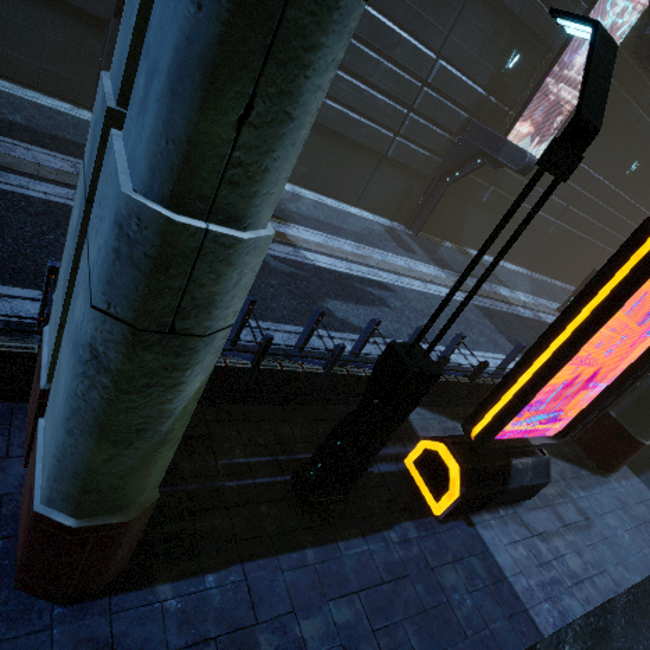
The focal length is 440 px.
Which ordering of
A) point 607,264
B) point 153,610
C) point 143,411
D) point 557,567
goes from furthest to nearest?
1. point 557,567
2. point 607,264
3. point 153,610
4. point 143,411

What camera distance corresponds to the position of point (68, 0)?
11.1 meters

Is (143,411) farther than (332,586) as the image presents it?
No

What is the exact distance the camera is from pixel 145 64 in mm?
2174

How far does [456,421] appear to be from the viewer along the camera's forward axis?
882 centimetres

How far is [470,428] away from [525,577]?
2471 millimetres

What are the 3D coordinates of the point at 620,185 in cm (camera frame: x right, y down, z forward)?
(1633, -769, 2362)

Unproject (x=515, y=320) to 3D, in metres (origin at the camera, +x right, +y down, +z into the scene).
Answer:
(7.23, -0.18, 16.32)

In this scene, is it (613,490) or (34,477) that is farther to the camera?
(613,490)

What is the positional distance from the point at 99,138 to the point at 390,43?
1434 cm

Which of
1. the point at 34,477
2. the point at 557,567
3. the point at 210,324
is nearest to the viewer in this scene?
the point at 210,324

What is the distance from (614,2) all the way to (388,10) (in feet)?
31.0

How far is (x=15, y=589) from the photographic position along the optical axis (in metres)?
3.77

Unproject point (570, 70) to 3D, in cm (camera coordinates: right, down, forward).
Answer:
(999, -1034, 1756)

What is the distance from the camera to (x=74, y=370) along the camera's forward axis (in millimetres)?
2543

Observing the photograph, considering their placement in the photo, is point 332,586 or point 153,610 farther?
point 332,586

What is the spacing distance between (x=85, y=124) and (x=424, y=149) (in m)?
11.8

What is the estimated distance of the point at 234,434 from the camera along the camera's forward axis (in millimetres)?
6049

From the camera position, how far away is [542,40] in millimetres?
16160

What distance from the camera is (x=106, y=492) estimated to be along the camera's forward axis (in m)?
3.09

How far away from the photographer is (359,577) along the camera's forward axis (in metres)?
5.18

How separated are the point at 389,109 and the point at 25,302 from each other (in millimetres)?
13585

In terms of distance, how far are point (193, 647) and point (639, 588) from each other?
26.3ft
